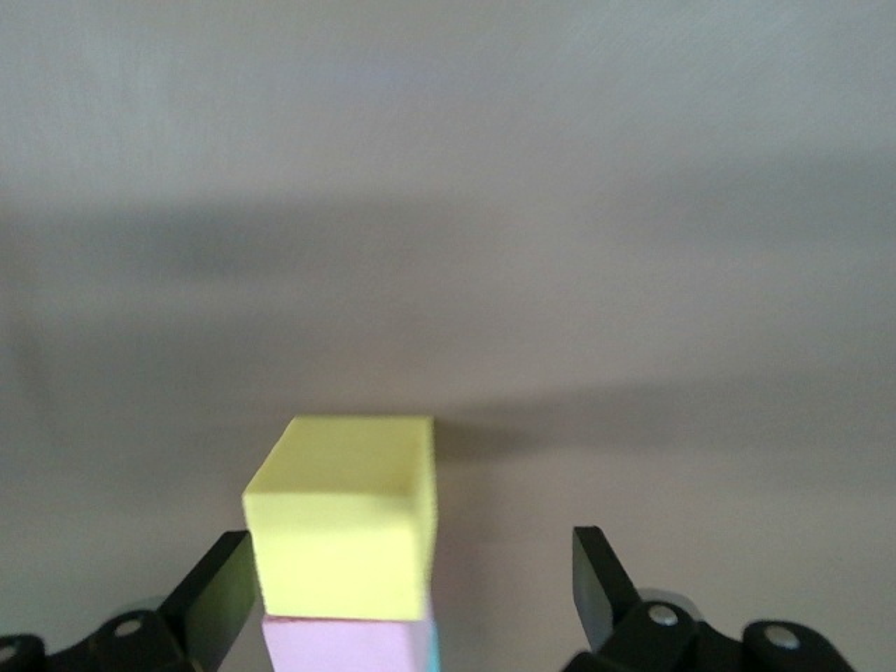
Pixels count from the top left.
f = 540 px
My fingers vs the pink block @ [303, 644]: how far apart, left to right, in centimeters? 5 centimeters to the left
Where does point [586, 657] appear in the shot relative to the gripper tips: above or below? below
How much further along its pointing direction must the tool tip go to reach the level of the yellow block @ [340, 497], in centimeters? 2 centimeters
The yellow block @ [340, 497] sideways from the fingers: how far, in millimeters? 27 millimeters to the left
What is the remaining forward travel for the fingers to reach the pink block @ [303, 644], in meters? 0.04 meters
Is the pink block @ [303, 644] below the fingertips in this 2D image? yes
